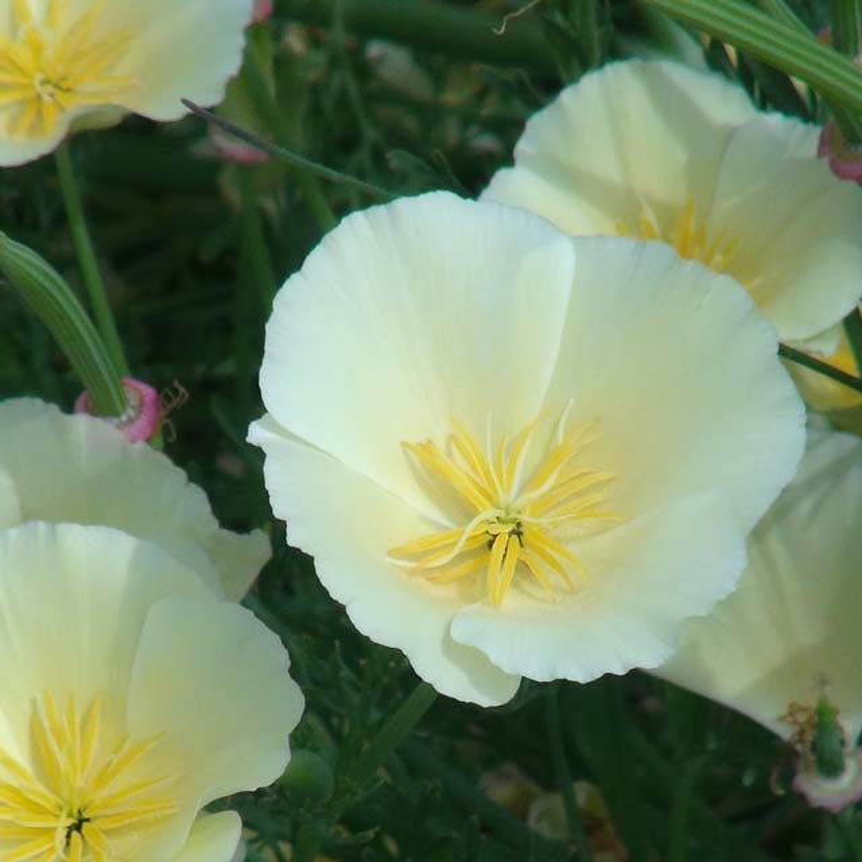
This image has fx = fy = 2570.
**Question:** Confirm or deny: the white poppy flower at 517,441 is wider than 3.1 cm.
**Answer:** Yes

**Question:** Confirm or deny: the flower center at 511,508 is wider than 1 cm.
**Answer:** Yes

**Question:** Guess how far the flower center at 511,508 is from the lens. (in centimeters)
**Answer:** Approx. 26.1 cm

